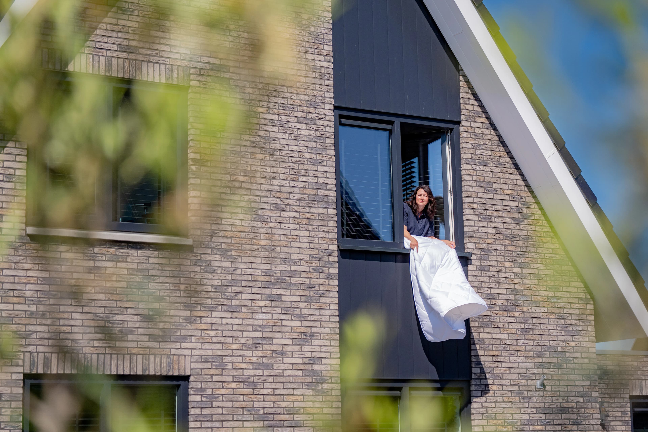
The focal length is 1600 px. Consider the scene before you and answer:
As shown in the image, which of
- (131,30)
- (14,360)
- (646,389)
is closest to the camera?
(131,30)

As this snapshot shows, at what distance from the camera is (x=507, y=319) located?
20109mm

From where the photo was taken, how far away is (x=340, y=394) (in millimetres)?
17953

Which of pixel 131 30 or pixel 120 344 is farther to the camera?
pixel 120 344

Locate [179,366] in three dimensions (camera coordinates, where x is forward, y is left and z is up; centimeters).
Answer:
(1625, 147, -153)

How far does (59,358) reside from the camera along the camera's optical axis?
15008mm

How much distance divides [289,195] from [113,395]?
3543 mm

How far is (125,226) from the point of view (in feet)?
54.3

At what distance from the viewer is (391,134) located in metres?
20.1

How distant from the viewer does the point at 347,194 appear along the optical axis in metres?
19.4

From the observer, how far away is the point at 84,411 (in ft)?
50.1

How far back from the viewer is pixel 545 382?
792 inches

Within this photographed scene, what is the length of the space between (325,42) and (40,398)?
6333 millimetres

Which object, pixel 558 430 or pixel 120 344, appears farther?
pixel 558 430

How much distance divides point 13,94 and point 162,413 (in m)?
10.1

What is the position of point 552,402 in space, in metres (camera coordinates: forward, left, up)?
(20.62, -2.95, -2.41)

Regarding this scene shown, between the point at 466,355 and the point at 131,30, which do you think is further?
the point at 466,355

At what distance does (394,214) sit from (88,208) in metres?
8.62

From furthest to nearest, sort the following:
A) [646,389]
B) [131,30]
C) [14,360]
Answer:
[646,389], [14,360], [131,30]

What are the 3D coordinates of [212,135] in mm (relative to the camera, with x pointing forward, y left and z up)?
(6859, 479, 347)

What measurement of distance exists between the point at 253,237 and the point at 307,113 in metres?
1.99

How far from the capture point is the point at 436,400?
19516 mm

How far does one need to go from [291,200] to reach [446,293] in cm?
216
